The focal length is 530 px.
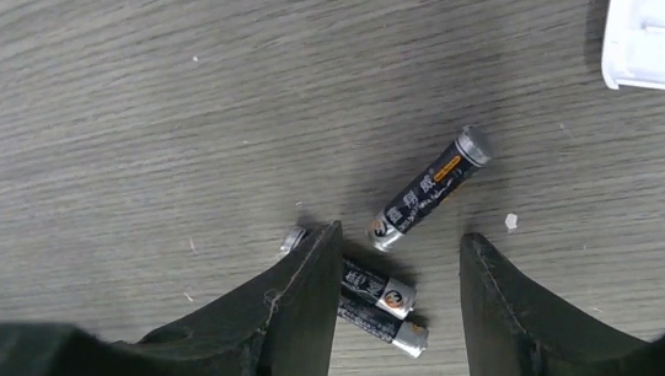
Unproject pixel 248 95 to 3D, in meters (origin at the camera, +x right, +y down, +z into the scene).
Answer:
(-0.022, -0.025, 0.150)

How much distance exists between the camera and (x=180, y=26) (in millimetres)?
148

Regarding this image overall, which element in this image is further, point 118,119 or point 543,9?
point 118,119

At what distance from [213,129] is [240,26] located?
0.105 ft

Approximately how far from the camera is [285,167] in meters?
0.157

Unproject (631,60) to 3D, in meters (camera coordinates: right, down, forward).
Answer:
(0.067, -0.029, 0.111)

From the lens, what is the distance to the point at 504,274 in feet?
0.343

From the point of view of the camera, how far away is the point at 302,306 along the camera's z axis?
97 mm

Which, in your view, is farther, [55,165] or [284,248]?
[55,165]

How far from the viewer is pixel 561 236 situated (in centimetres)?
13.8

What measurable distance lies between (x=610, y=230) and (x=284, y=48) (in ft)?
0.322

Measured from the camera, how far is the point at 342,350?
18.2cm

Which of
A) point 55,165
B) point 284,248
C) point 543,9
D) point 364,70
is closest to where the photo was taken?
point 543,9

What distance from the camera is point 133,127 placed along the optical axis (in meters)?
0.167

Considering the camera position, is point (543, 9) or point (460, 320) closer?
point (543, 9)

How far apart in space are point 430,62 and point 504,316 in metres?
0.070

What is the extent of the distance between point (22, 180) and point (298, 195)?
98mm

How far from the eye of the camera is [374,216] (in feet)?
0.506

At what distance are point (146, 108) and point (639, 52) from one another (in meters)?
0.133

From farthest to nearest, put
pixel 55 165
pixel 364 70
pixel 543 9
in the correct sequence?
1. pixel 55 165
2. pixel 364 70
3. pixel 543 9

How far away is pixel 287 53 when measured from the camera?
0.141 m

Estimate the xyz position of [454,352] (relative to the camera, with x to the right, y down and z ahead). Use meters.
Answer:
(0.039, 0.053, 0.168)

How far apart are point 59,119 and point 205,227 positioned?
0.179ft
